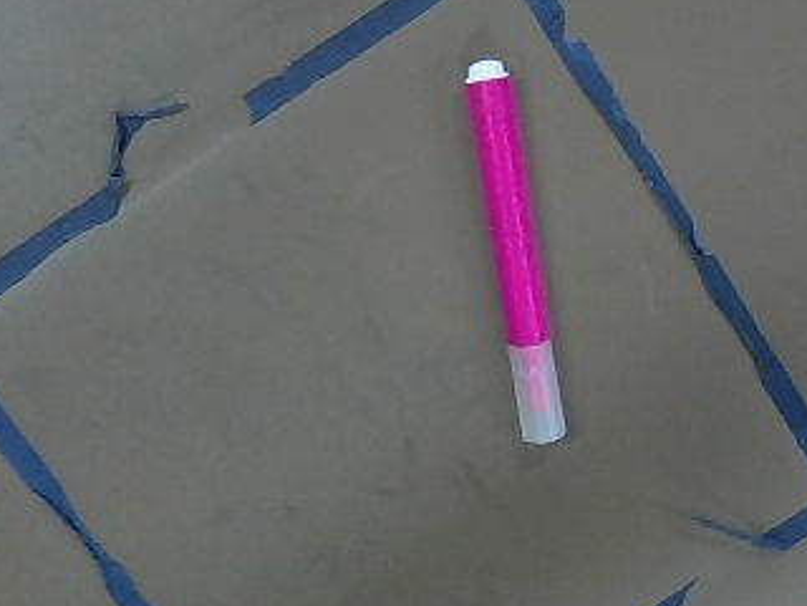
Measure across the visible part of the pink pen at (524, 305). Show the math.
Actual span ≈ 13.5 cm
Opposite edges: (485, 60), (546, 442)
Span in the image = sqrt((546 - 485)^2 + (442 - 60)^2) = 387 px
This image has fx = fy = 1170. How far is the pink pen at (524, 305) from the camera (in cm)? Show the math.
Distance from the camera = focal length * actual span / span in the image = 1170 * 13.5 / 387 = 40.8 cm
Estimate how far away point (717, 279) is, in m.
0.42
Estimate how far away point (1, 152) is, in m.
0.40
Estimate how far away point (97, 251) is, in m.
0.40
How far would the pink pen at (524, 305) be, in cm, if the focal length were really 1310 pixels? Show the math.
Distance from the camera = focal length * actual span / span in the image = 1310 * 13.5 / 387 = 45.7 cm
